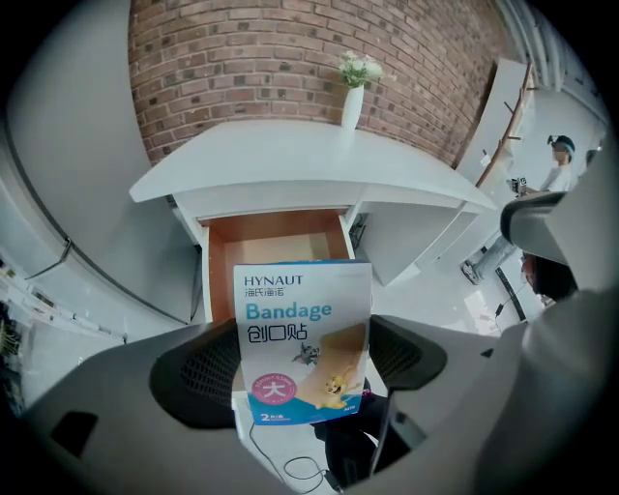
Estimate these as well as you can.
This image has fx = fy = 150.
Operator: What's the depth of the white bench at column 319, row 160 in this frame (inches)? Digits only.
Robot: 7.3
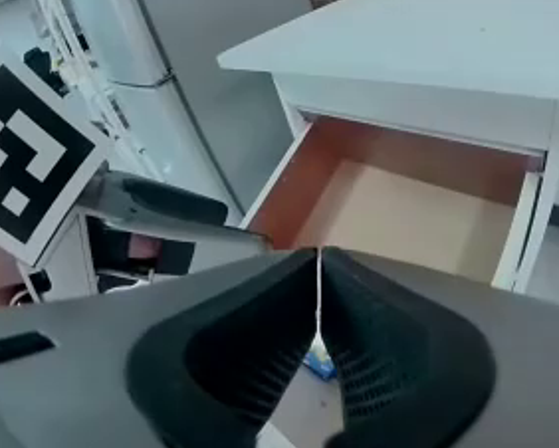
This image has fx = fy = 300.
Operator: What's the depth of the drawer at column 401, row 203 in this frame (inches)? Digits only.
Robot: 15.1
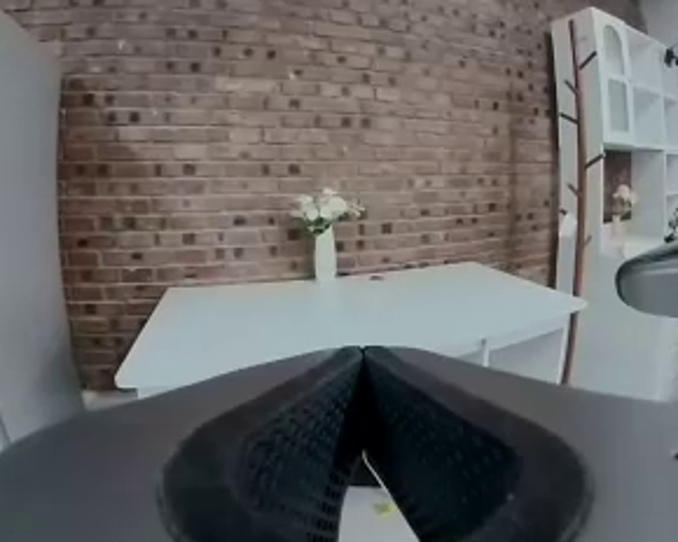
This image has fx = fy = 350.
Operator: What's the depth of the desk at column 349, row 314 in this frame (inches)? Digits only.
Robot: 40.4
